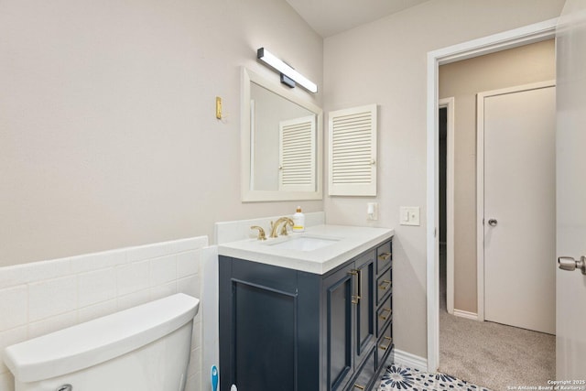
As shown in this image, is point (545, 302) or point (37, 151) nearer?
point (37, 151)

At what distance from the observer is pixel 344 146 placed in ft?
6.91

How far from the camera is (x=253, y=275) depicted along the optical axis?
1184 millimetres

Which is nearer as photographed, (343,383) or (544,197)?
(343,383)

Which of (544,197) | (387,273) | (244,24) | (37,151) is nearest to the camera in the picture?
(37,151)

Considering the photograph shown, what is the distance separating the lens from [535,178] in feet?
7.20

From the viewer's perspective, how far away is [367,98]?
203 centimetres

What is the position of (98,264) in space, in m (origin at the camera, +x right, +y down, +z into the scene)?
(-0.66, 0.23, 0.92)

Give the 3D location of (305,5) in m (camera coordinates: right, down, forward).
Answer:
(0.08, -1.30, 1.86)

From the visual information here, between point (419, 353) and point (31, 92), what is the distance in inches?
92.3

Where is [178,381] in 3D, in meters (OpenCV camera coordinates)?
(-0.39, 0.64, 0.94)

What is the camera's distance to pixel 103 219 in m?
0.94

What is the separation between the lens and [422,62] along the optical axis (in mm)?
1828

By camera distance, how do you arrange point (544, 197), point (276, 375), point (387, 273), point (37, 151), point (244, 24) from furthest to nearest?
1. point (544, 197)
2. point (387, 273)
3. point (244, 24)
4. point (276, 375)
5. point (37, 151)

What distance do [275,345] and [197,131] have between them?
99 cm

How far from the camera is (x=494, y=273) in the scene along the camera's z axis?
7.79ft

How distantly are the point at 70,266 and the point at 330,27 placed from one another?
2196mm

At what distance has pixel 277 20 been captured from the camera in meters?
1.75

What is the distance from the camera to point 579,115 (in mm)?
1006

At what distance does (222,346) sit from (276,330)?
1.19 feet

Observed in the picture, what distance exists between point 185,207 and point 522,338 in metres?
2.69

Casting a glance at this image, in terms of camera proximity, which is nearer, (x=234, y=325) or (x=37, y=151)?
(x=37, y=151)

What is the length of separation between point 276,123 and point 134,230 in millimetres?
1046
